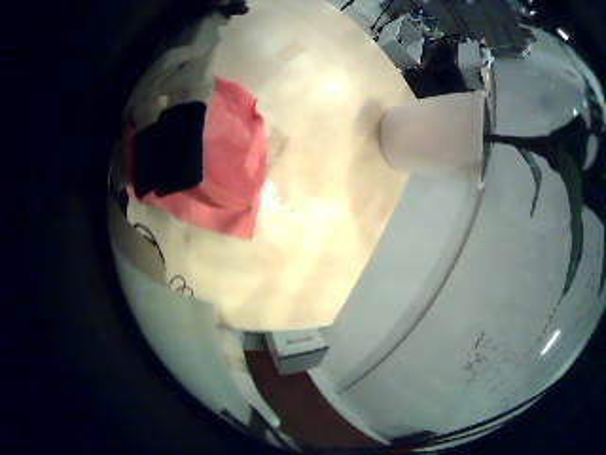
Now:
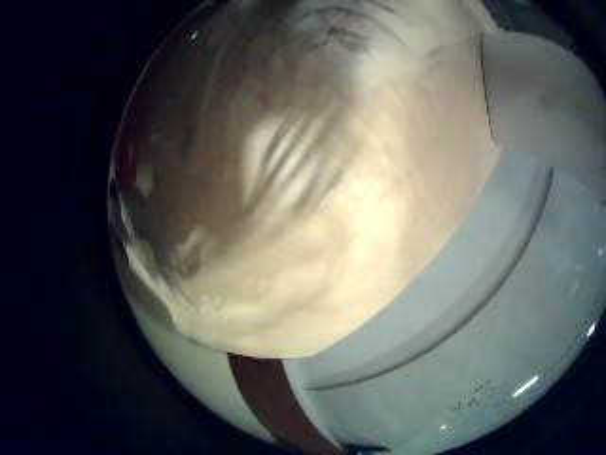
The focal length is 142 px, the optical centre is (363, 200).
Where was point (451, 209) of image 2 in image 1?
[378, 209]
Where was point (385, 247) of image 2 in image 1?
[349, 228]
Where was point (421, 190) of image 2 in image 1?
[356, 206]
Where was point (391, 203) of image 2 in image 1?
[346, 213]
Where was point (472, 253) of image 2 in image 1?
[432, 233]
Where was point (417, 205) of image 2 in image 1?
[357, 211]
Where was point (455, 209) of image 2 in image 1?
[380, 209]
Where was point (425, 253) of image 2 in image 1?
[372, 231]
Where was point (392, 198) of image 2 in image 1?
[346, 211]
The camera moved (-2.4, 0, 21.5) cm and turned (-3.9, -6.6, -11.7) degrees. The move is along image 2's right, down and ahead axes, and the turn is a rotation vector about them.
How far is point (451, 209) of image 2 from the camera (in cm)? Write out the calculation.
Match in image 1: (378, 209)
Lens distortion: too large to triangulate
Estimated depth ≈ 14.6 cm
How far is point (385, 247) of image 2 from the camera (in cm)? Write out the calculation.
Match in image 1: (349, 228)
Lens distortion: small
Corrected for the turn = (349, 228) rotated by (3.9, 6.6, 11.7) degrees = (361, 216)
Parallax in y = 216 - 247 = -31 px
Pixels from centre = 216 - 200 = 16 px
Depth = (focal length * move down - pixels from centre * move ahead) / parallax = (142 * 0 - 16 * 21.5) / (-31) = (0 - 344) / (-31) = -344 / (-31) = 11.1 cm
